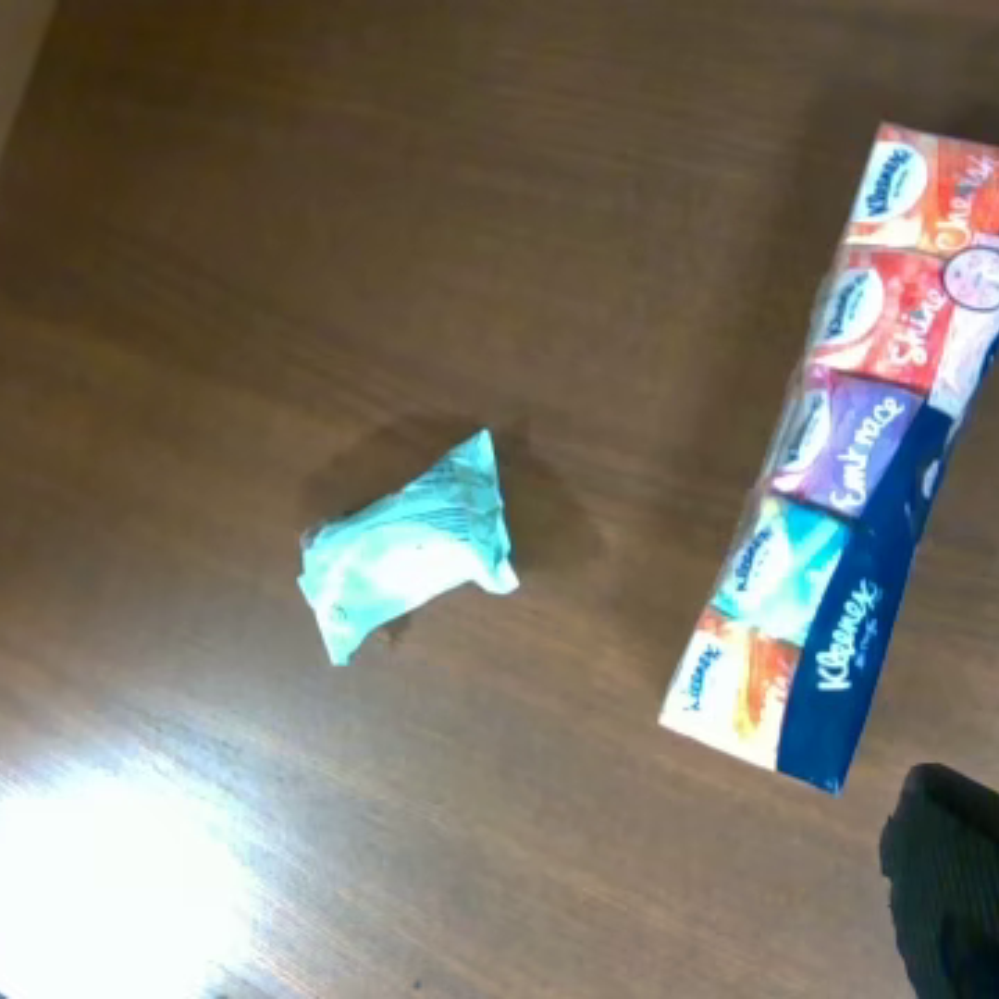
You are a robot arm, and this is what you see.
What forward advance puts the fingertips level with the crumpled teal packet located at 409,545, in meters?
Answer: 0.305
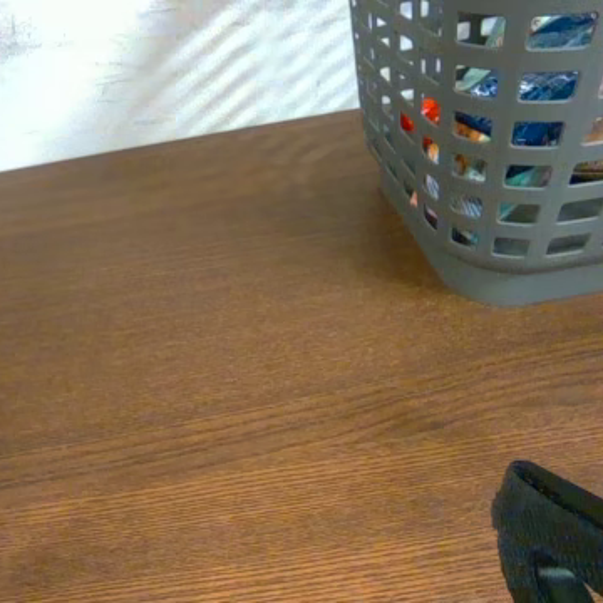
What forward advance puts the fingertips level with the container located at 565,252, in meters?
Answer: 0.212
